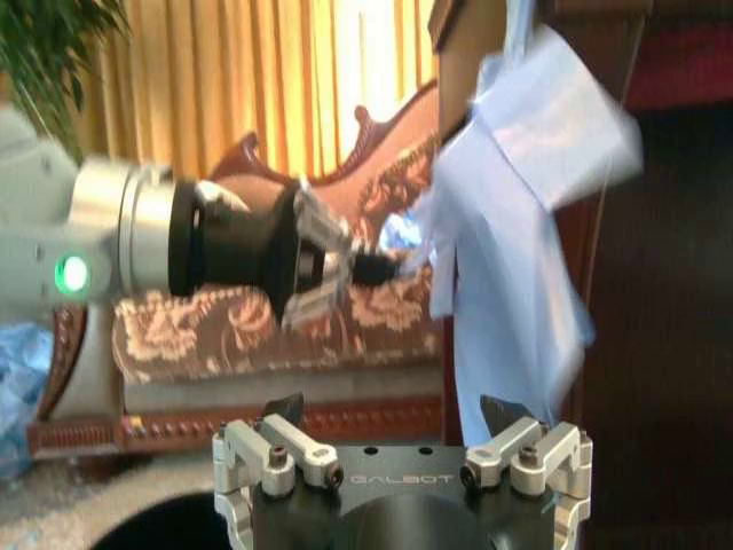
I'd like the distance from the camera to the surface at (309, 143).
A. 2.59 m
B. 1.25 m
A.
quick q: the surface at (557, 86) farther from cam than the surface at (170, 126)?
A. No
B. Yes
A.
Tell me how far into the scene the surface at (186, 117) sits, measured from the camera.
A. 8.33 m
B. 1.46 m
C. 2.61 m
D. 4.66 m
C.
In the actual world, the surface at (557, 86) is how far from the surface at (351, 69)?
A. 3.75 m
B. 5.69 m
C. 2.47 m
C.
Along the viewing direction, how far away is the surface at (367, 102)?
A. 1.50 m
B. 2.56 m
B.
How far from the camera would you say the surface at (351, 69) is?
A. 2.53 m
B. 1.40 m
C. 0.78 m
A.
